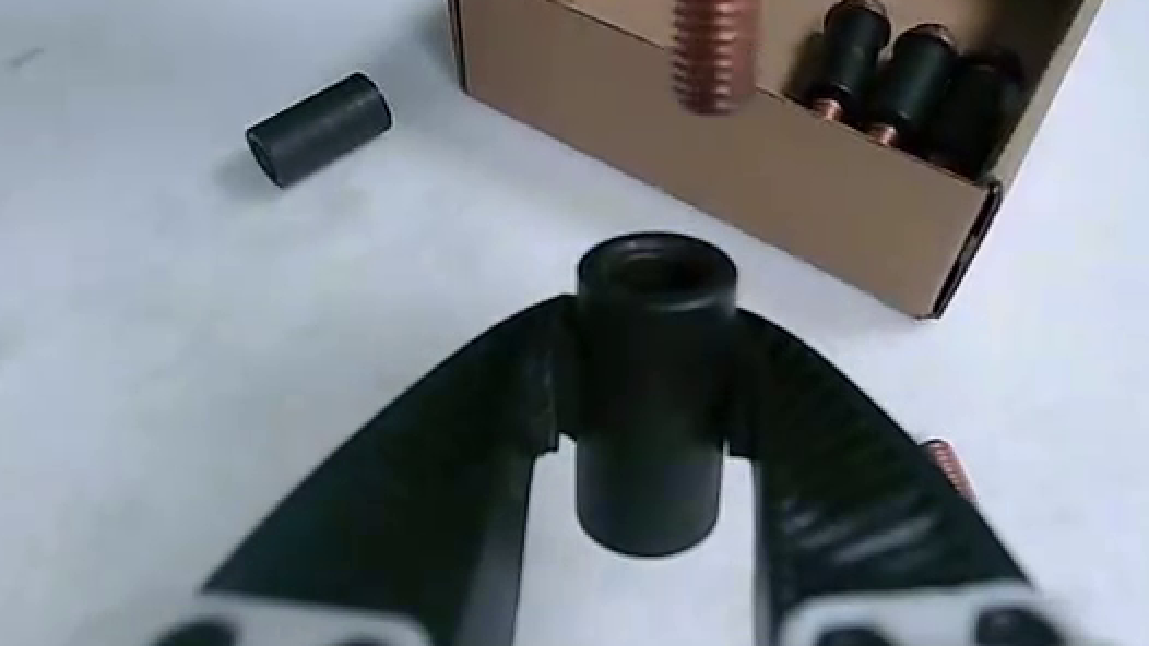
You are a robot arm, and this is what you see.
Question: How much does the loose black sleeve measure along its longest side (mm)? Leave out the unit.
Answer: 37

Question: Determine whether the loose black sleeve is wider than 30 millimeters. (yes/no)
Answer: no

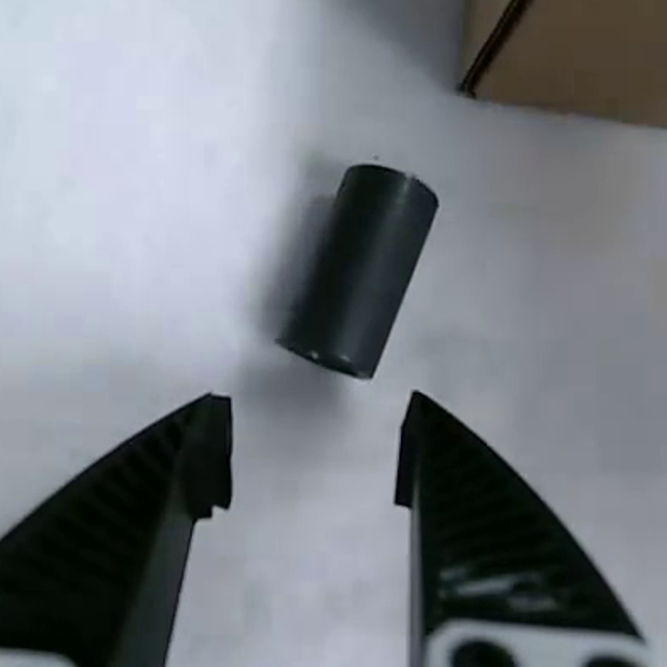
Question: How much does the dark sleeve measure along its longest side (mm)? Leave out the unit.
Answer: 41

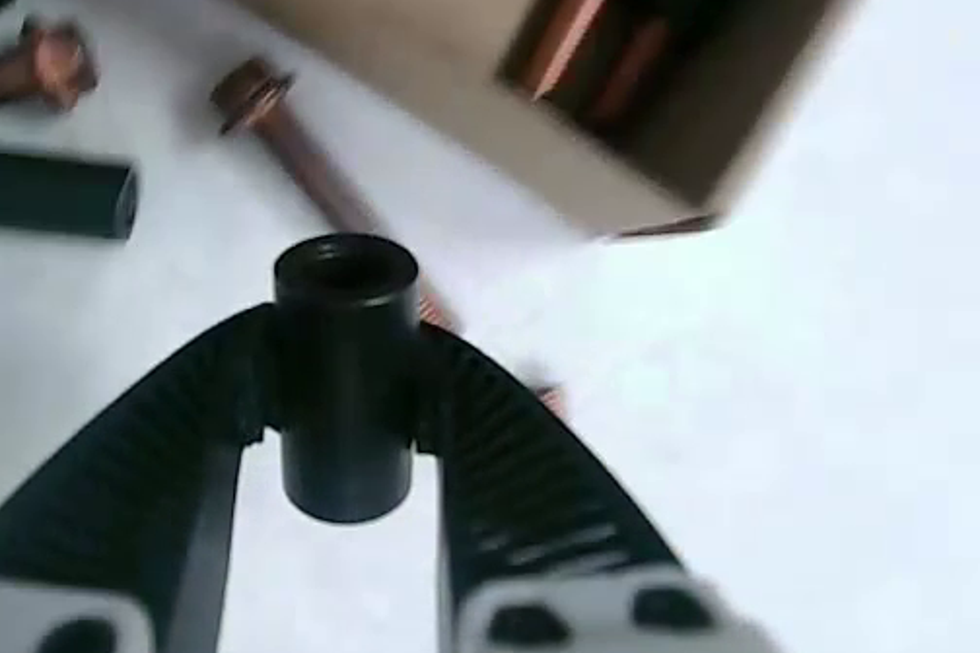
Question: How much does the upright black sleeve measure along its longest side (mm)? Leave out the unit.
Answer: 44

